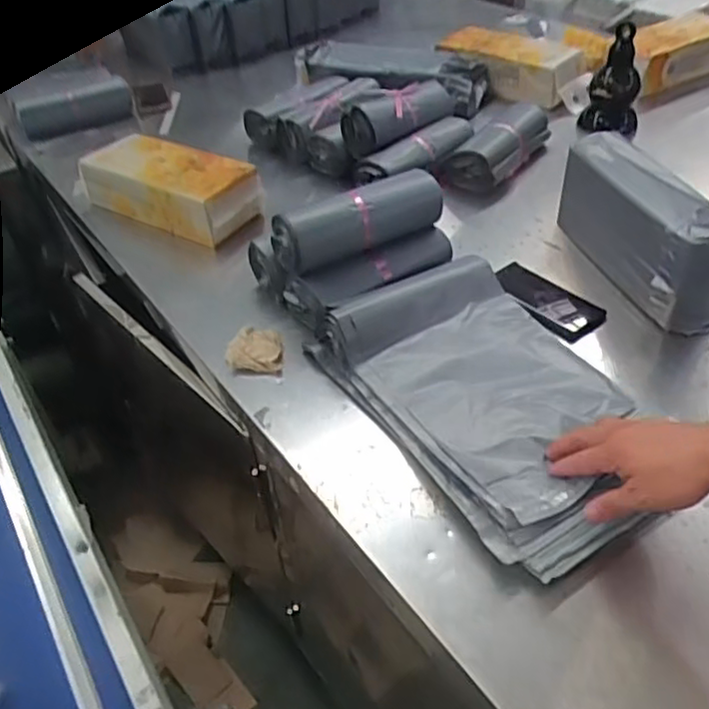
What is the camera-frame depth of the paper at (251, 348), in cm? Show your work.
Edges: (225, 351), (284, 351)
True size across the line of sight ~ 7.8 cm
Size in the image = 284 - 225 = 59 px
Focal length ~ 660 px
Distance = focal length * true size / size in the image = 660 * 7.8 / 59 = 87.3 cm
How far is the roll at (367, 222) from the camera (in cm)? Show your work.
Edges: (272, 249), (442, 193)
True size across the line of sight ~ 24.5 cm
Size in the image = sqrt((442 - 272)**2 + (249 - 193)**2) = 179 px
Distance = focal length * true size / size in the image = 660 * 24.5 / 179 = 90.3 cm
